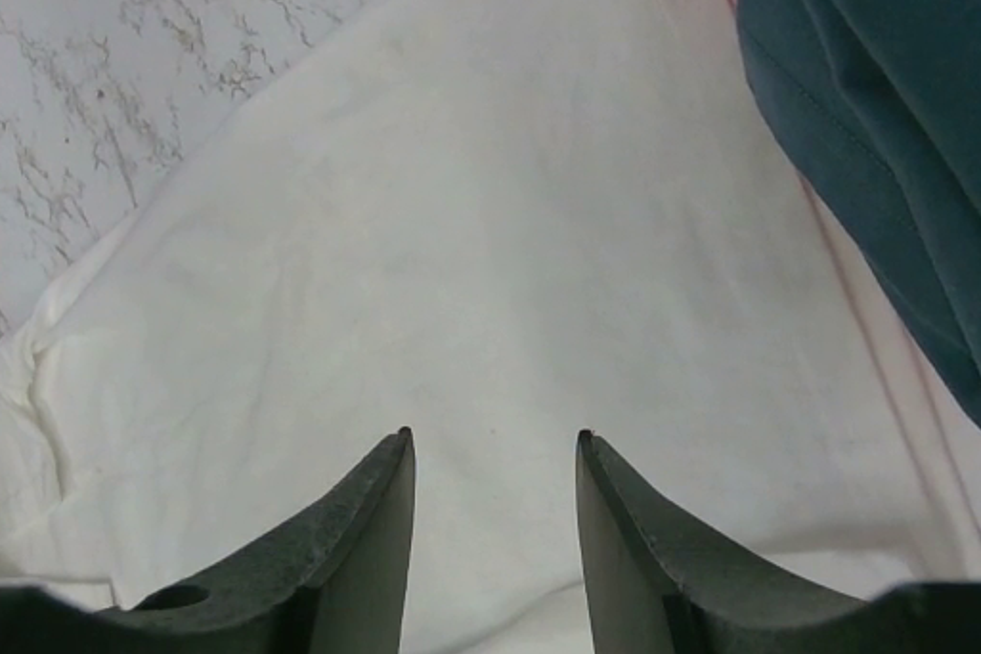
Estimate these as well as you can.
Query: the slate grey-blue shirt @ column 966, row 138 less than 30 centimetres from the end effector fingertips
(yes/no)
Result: yes
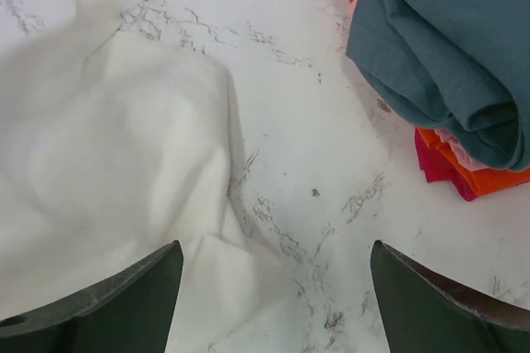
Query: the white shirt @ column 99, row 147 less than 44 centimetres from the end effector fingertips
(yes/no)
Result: yes
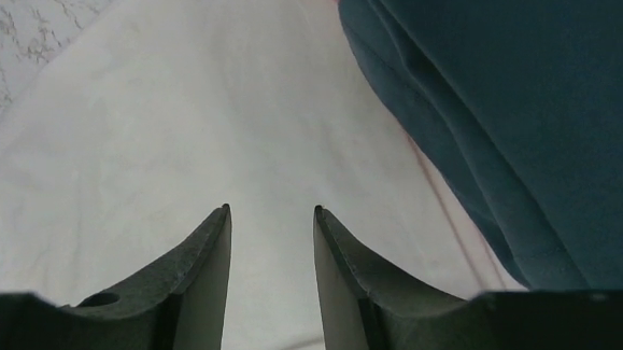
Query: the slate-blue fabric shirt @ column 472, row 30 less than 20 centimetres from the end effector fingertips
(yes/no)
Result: yes
